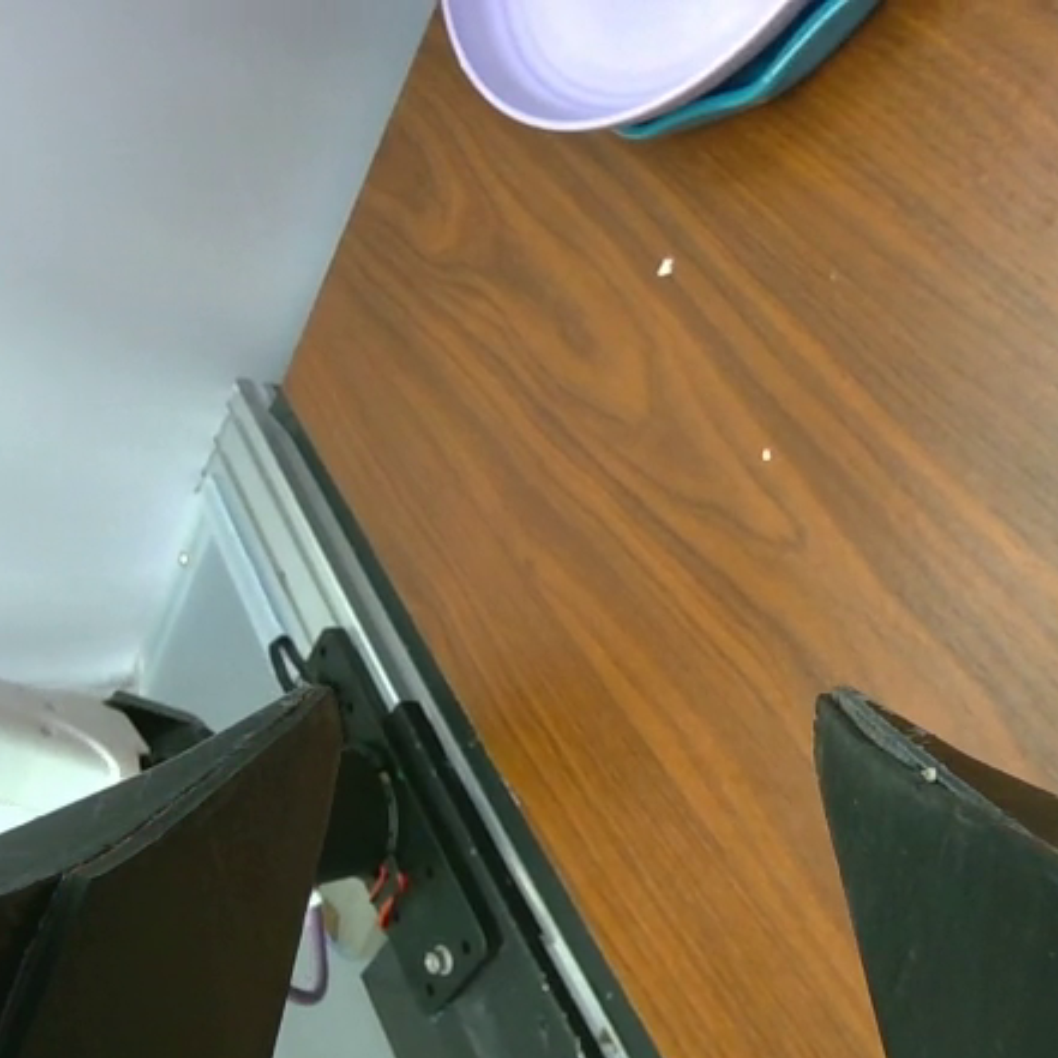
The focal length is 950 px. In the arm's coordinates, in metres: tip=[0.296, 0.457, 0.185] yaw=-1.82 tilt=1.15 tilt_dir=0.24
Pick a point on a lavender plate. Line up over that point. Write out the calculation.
Lavender plate: at (569, 65)
Where the gripper would land: (1003, 680)
Offset right in the picture ~ -0.139 m
Offset up in the picture ~ 0.227 m
Picture right, in the arm's axes = (cos(yaw), sin(yaw)) = (cos(-1.82), sin(-1.82)) = (-0.247, -0.969)
Picture up, in the arm's axes = (-sin(yaw), cos(yaw)) = (0.969, -0.247)
Move = offset right * picture right + offset up * picture up = -0.139 * (-0.247, -0.969) + 0.227 * (0.969, -0.247) = (0.254, 0.079) m
Goal = tip + move = (0.296, 0.457) + (0.254, 0.079) = (0.550, 0.536) m
Length of the move = sqrt(0.254**2 + 0.079**2) = 0.266 m
Lined up before moving (within 0.02 m)? 0.266 >= 0.02, so no
